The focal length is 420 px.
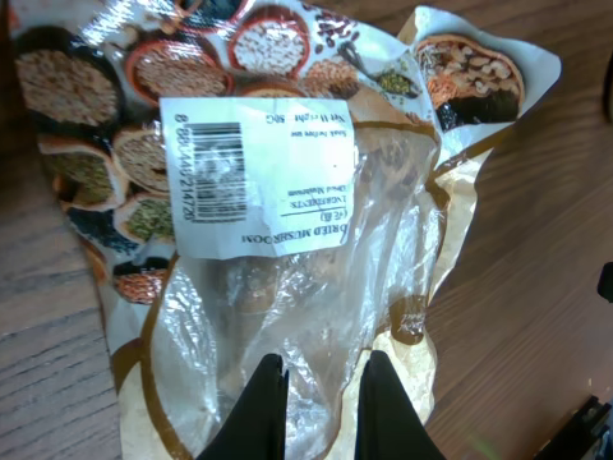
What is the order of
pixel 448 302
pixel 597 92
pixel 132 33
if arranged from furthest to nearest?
pixel 597 92 → pixel 448 302 → pixel 132 33

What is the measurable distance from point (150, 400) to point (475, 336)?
0.205 metres

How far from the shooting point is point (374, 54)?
11.8 centimetres

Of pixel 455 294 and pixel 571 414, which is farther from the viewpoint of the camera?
pixel 571 414

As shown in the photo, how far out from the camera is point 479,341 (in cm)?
26.6

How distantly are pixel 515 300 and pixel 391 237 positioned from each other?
0.607 ft

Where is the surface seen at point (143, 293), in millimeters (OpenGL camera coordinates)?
(-44, -17, -111)

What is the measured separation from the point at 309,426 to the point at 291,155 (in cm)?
9.5

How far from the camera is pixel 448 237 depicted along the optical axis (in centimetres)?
16.6

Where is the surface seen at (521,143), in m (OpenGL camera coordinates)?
(0.115, 0.046, -0.223)

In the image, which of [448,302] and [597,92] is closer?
[448,302]

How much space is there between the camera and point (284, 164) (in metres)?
0.106

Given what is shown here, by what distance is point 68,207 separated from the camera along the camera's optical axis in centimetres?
9.5

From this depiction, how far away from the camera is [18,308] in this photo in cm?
10.6

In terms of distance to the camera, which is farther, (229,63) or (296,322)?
(296,322)

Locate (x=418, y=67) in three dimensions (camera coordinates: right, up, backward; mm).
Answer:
(34, 50, -127)

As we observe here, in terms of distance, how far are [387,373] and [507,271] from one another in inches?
8.34

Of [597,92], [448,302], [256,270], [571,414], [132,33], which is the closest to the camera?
[132,33]

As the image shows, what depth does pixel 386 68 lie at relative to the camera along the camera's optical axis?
4.71 inches

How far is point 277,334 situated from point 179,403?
0.038 metres

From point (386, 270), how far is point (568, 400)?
0.404 metres

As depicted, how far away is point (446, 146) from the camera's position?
5.88 inches

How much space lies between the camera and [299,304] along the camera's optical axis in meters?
0.125
